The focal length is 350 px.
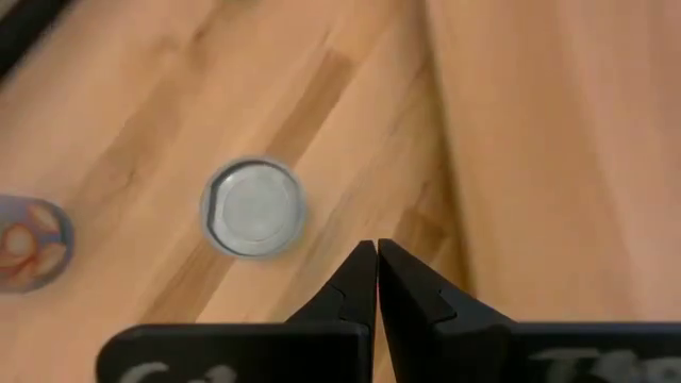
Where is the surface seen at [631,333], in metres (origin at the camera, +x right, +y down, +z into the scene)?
(0.029, 0.014, 0.035)

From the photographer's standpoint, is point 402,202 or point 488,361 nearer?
point 488,361

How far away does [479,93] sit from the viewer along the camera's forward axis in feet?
0.811

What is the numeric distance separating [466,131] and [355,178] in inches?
3.52

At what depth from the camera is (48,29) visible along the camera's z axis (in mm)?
274

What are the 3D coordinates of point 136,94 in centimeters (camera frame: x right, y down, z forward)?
(-16.5, -8.0, 27.2)

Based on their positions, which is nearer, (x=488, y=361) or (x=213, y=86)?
(x=488, y=361)

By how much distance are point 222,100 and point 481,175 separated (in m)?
0.207

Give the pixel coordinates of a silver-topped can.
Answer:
(253, 207)

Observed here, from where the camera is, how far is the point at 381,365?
25.4cm

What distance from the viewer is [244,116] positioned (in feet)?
0.907

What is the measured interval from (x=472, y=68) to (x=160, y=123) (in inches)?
9.54

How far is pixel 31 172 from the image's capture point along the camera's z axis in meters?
0.257

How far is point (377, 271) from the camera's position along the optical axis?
8.3 centimetres

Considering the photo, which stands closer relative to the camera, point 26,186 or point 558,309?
point 558,309

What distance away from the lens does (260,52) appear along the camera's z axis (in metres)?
0.286

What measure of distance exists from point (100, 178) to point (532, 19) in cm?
35.2

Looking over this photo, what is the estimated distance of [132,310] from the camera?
0.811 feet
